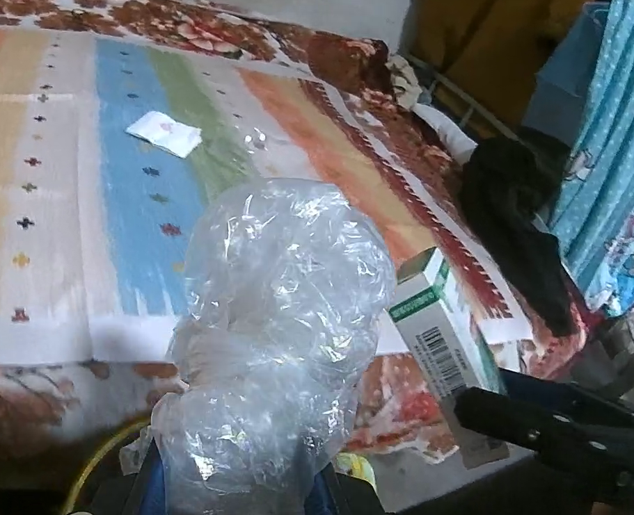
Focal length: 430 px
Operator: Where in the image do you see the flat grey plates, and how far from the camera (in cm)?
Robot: Can't see any flat grey plates.
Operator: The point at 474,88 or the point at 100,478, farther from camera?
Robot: point at 474,88
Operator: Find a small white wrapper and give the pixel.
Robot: 163,131
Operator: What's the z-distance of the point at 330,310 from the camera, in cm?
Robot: 12.7
